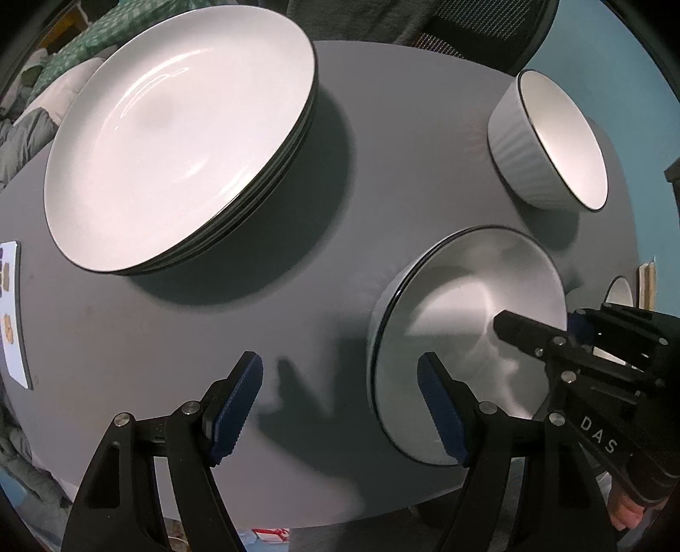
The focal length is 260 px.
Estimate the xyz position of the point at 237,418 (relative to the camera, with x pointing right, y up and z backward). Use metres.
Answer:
(-0.035, -0.045, -0.076)

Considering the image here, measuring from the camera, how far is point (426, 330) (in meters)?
0.142

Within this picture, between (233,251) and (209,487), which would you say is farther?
(233,251)

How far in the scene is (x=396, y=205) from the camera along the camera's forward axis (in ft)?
0.476

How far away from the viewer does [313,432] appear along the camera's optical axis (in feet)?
0.473

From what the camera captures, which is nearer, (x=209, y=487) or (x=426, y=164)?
(x=209, y=487)

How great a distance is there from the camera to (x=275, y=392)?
0.460ft

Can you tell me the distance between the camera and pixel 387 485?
6.03 inches

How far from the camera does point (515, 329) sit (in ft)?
0.381

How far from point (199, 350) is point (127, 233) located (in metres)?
0.079

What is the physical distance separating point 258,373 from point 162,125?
0.517 feet

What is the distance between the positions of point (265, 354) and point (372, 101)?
0.172 metres

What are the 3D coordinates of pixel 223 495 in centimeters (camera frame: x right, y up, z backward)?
(-8.9, -16.1, -13.7)

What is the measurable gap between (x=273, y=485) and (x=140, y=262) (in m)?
0.166

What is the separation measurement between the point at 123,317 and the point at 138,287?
2.5cm

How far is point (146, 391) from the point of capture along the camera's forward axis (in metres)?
0.129

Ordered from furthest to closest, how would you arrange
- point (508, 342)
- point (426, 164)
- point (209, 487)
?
point (426, 164)
point (508, 342)
point (209, 487)

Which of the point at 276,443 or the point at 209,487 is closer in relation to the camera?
the point at 209,487

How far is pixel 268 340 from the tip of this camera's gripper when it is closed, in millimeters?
40

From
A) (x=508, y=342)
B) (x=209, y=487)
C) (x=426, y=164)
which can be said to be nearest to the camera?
(x=209, y=487)

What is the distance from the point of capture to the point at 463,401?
7.2 cm

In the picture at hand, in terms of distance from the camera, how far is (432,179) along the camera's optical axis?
14.8cm

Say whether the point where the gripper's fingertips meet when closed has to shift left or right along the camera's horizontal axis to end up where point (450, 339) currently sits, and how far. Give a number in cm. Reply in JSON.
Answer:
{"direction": "right", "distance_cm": 6.6}

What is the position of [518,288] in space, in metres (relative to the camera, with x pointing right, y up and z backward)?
(0.108, -0.002, -0.131)

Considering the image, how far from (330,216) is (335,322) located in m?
0.058

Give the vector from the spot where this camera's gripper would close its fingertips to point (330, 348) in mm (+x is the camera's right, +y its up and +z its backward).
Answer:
(-5, 0, -13)

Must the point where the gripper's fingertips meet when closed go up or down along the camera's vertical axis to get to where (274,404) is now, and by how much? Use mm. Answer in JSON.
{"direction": "down", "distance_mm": 35}
